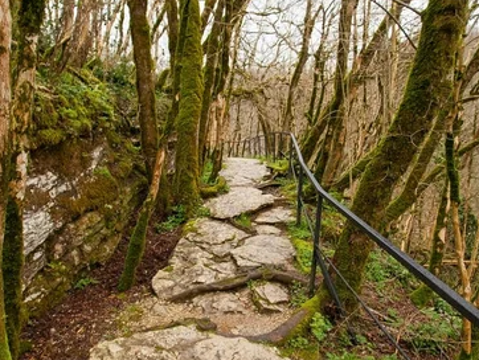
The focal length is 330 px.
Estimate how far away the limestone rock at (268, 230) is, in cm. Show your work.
Edges: (255, 229), (281, 230)
True size ≈ 38.9 cm
Apparent size = √((281 - 255)² + (230 - 229)²) = 26 px
Distance from the camera = focal length · true size / apparent size = 330 · 38.9 / 26 = 493.7 cm
